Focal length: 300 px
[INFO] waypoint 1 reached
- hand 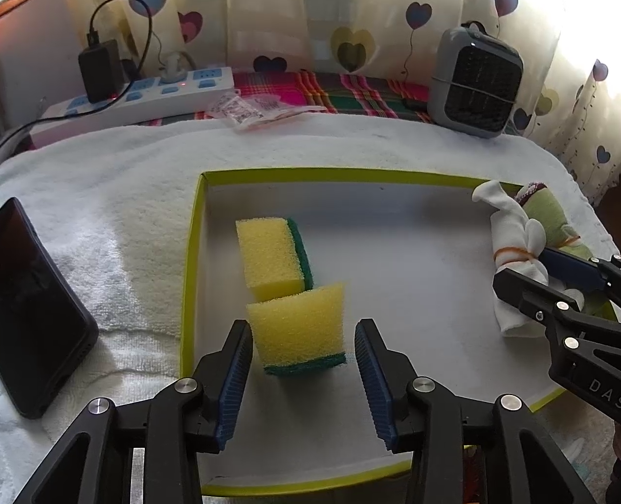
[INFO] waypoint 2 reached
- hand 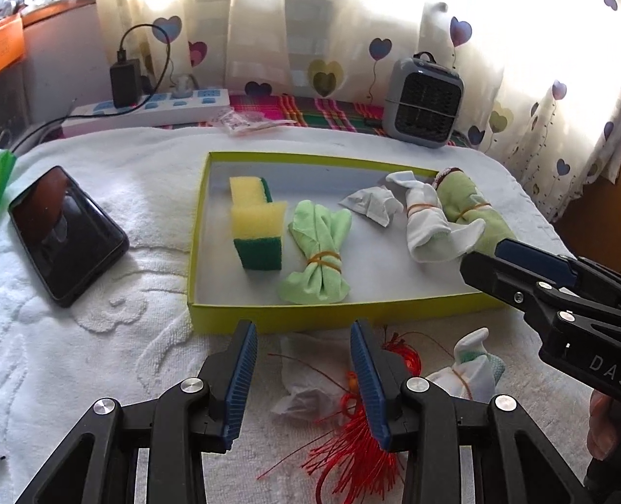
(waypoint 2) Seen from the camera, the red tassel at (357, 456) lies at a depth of 125 mm.
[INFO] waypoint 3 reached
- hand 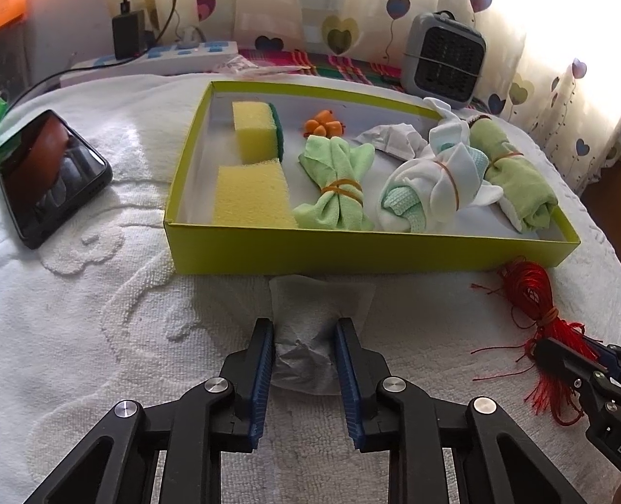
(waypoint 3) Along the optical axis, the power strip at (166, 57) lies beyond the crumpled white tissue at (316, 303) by 157 mm.
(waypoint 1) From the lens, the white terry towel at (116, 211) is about 167 mm away.
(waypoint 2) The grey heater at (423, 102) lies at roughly 376 mm from the camera.
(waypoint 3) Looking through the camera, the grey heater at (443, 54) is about 313 mm away.
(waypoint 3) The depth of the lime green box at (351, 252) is 130 mm.
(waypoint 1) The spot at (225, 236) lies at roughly 166 mm from the camera.
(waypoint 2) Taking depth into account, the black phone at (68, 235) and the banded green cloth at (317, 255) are 193 mm apart.
